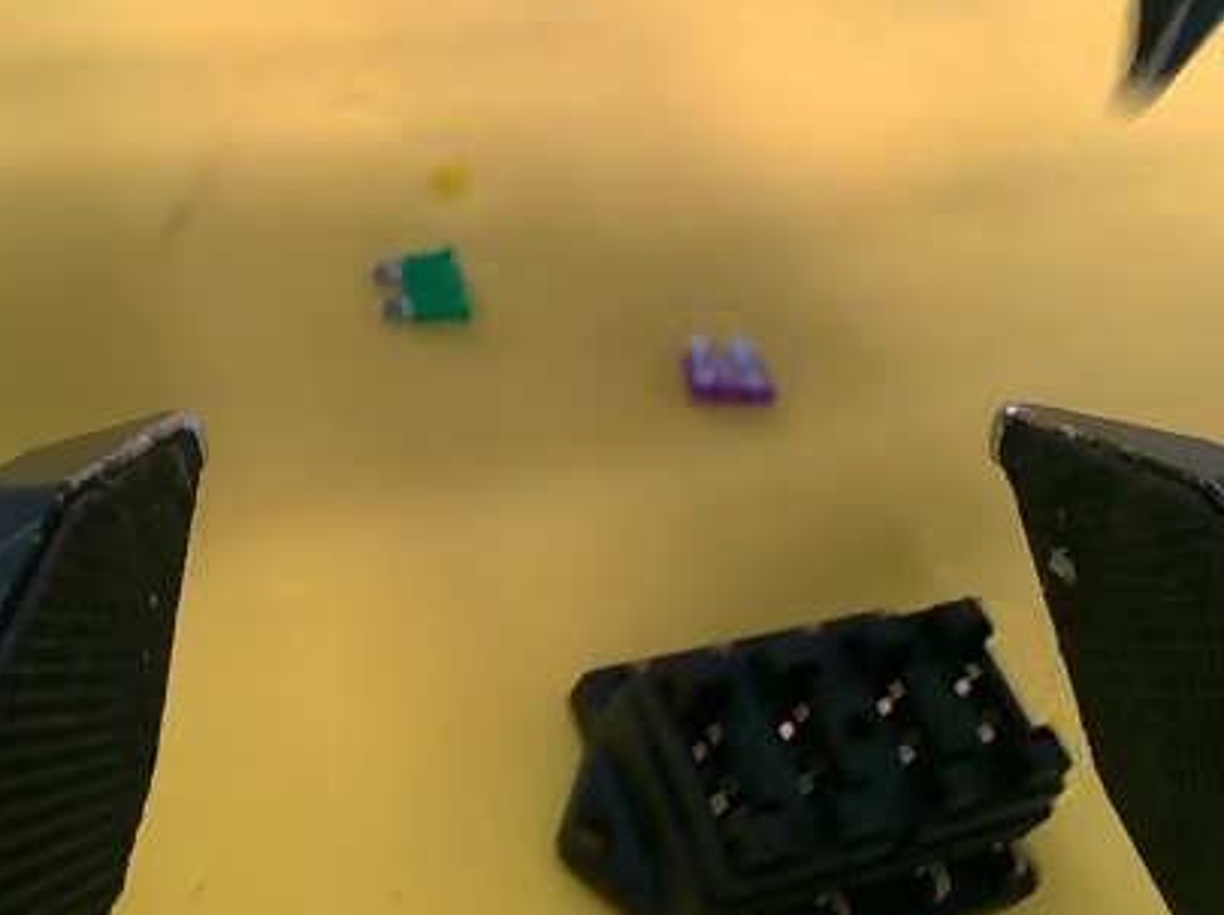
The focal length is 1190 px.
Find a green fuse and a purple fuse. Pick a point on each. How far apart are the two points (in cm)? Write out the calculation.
Green fuse: pixel (427, 282), depth ≈ 24.9 cm
Purple fuse: pixel (723, 372), depth ≈ 24.9 cm
Gap across the image ≈ 6.5 cm
Depth gap = 24.9 - 24.9 = 0.0 cm
Distance = sqrt(gap across the image^2 + depth gap^2) = sqrt(6.5^2 + 0.0^2) = 6.5 cm
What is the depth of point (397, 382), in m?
0.233
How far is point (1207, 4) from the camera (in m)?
0.147
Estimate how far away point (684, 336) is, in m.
0.259
